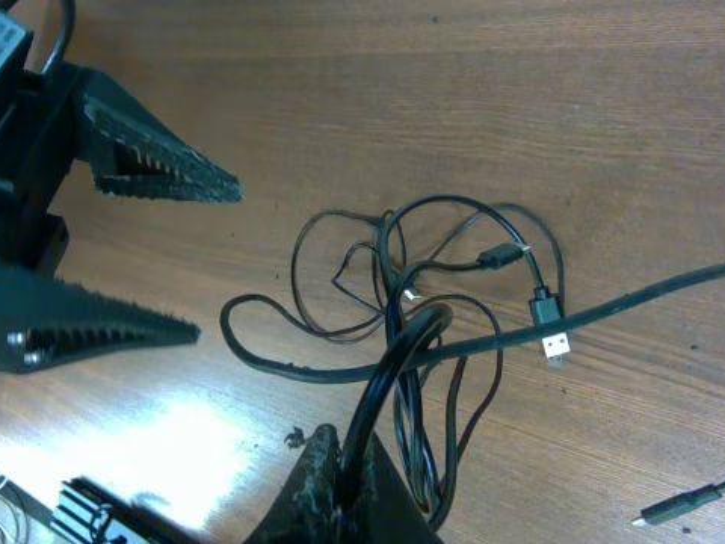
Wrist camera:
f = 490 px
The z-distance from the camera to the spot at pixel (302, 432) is 51.3 centimetres.
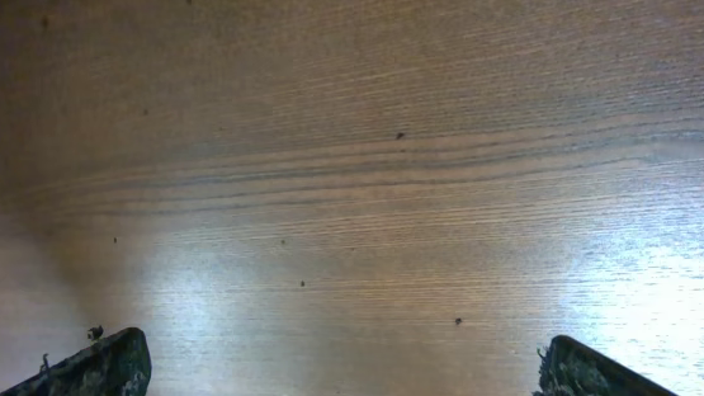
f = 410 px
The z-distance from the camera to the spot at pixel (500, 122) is 23.0 centimetres.
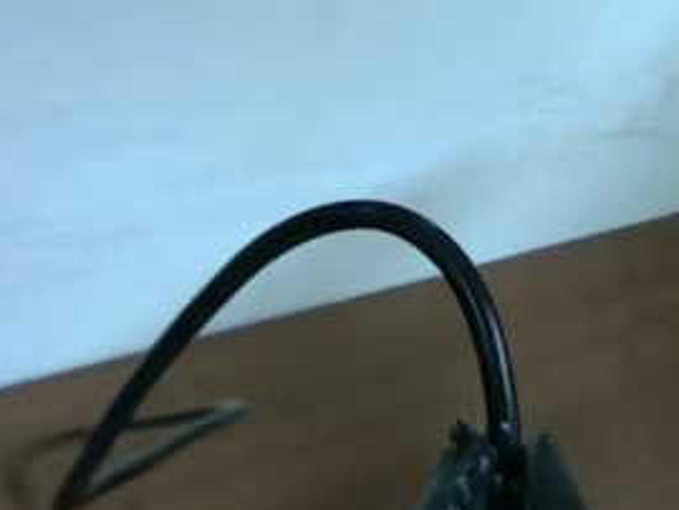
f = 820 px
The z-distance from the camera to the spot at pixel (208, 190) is 55.3 centimetres.
